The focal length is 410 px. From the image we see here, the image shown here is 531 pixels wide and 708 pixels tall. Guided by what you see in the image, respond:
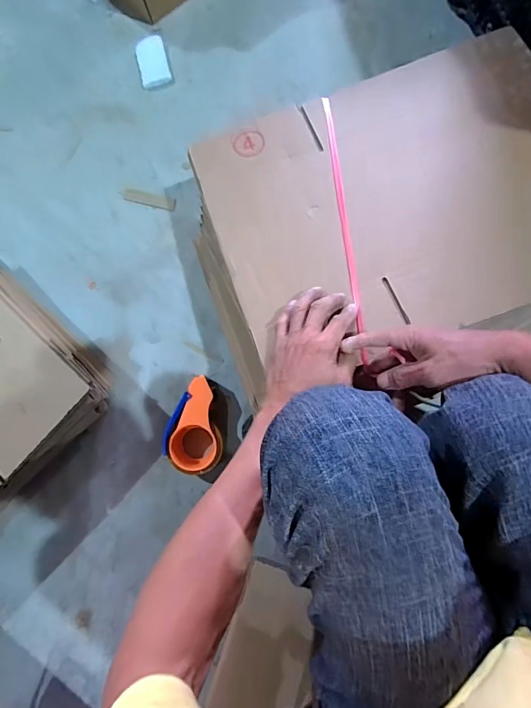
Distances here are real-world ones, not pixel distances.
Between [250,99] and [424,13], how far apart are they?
38.5 centimetres

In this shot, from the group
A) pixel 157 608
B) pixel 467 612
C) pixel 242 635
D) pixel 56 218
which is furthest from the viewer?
pixel 56 218

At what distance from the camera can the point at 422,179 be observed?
0.535 metres

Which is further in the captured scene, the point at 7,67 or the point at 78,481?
the point at 7,67

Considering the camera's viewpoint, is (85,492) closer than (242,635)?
No

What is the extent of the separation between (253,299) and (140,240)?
1.169 ft

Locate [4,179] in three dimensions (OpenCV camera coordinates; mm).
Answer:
(-509, -339, 798)

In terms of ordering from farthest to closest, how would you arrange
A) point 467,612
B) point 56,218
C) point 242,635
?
point 56,218 → point 242,635 → point 467,612

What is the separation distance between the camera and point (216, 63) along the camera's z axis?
2.756ft

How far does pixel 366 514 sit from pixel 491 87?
65.0 centimetres

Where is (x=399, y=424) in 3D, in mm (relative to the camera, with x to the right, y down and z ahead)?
(82, 43, 250)

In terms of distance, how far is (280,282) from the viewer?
1.780 feet

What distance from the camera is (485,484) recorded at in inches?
12.70

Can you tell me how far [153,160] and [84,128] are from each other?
0.159m

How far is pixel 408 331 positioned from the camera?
416 mm

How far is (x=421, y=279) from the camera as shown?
1.670ft

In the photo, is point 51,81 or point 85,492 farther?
point 51,81

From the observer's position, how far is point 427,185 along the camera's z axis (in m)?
0.530

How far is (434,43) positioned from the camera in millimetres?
815

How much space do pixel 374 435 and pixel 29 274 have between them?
765 mm

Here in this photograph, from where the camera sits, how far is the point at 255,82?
2.731 ft

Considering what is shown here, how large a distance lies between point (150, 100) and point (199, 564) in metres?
0.864

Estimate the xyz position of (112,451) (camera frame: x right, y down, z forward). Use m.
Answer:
(-0.268, 0.171, 0.720)
